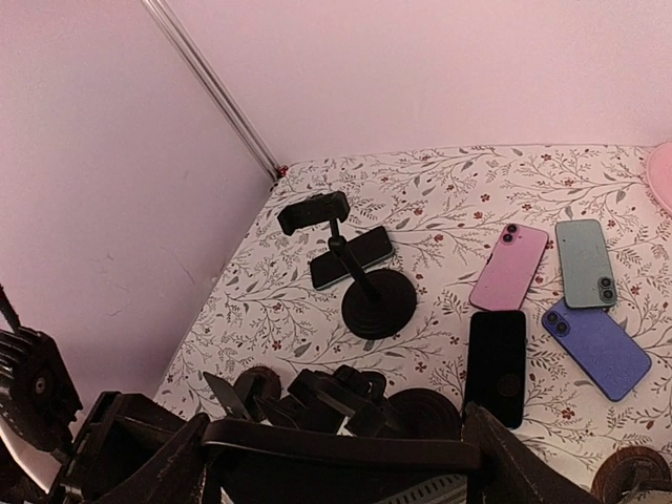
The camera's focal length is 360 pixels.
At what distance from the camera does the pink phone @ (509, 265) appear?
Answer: 45.1 cm
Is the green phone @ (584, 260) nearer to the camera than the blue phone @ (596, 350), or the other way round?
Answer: The blue phone
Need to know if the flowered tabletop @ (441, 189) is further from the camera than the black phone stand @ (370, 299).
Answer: Yes
